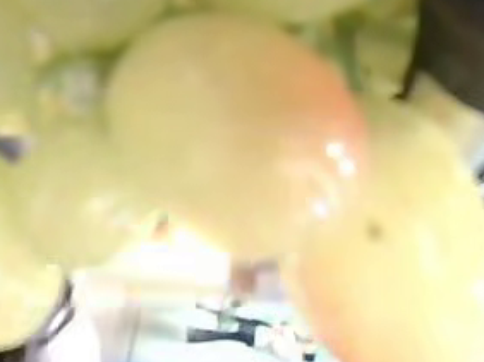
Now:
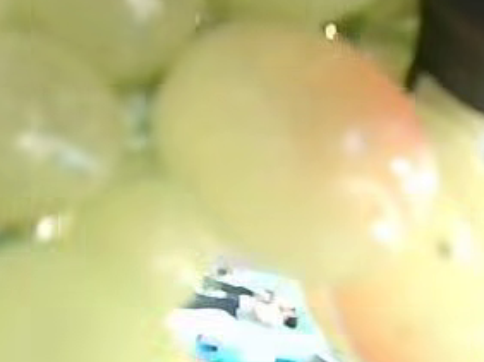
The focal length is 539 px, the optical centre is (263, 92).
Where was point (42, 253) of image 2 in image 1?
moved
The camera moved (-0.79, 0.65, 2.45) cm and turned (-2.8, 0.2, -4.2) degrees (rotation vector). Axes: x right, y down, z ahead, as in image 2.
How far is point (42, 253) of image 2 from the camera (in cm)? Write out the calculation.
In image 1: it moved, so can't triangulate
Estimated depth: about 5.5 cm
